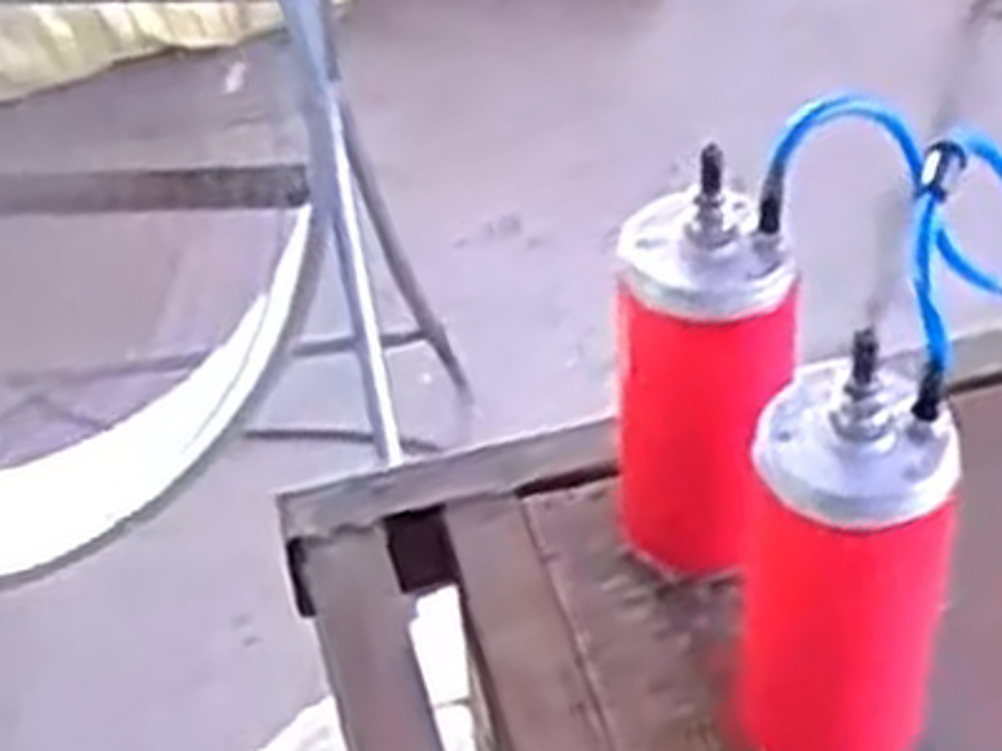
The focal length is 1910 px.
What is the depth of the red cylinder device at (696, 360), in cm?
83.6
